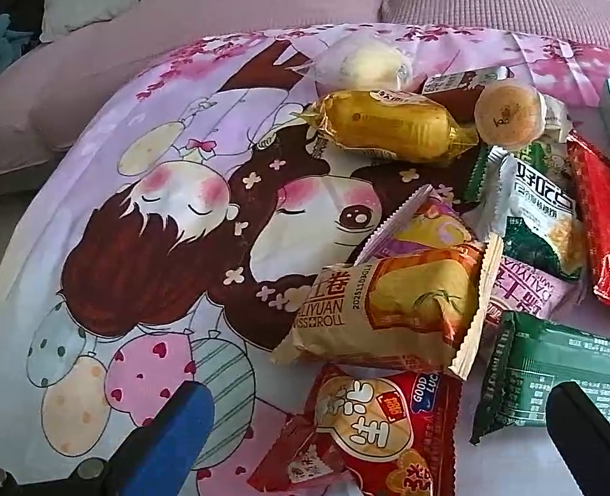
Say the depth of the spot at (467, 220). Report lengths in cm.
21.6 centimeters or so.
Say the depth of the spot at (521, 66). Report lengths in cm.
29.9 centimeters or so.
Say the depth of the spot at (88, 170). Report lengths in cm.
32.9 centimeters or so.
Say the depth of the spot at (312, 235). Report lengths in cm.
23.5 centimeters or so.
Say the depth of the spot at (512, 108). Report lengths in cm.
20.4 centimeters or so.
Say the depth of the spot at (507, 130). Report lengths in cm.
20.9 centimeters or so.
